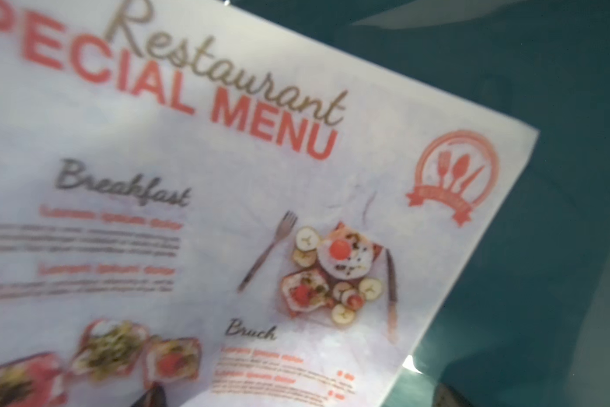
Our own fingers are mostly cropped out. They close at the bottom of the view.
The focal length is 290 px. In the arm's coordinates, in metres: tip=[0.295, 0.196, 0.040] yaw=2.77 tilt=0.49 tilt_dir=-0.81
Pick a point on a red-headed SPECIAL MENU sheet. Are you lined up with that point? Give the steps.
Red-headed SPECIAL MENU sheet: pixel (181, 203)
Where the gripper would land: (310, 389)
Gap right in the image: about -0.032 m
Gap up in the image: about 0.060 m
Image right, in the arm's axes = (cos(yaw), sin(yaw)) = (cos(2.77), sin(2.77)) = (-0.932, 0.363)
Image up, in the arm's axes = (-sin(yaw), cos(yaw)) = (-0.363, -0.932)
Move = gap right * image right + gap up * image up = -0.032 * (-0.932, 0.363) + 0.060 * (-0.363, -0.932) = (0.008, -0.068) m
Target = tip + move = (0.295, 0.196) + (0.008, -0.068) = (0.303, 0.128) m
Length of the move = sqrt(0.008^2 + (-0.068)^2) = 0.068 m
Lined up (within 0.02 m)? 0.068 >= 0.02, so no
